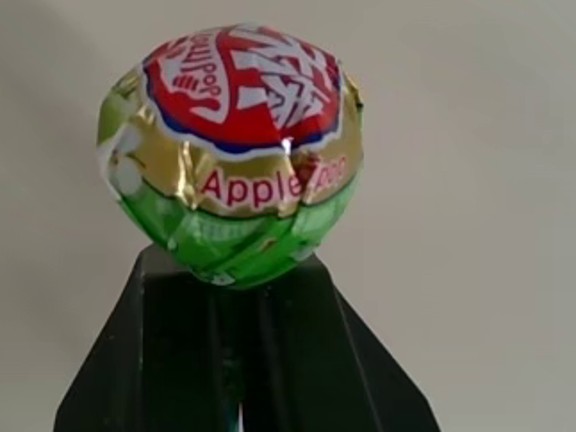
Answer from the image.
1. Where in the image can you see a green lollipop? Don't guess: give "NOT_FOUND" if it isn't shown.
(232, 154)
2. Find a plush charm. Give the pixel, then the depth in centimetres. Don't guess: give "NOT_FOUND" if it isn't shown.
NOT_FOUND
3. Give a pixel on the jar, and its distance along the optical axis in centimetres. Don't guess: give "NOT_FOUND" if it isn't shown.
NOT_FOUND
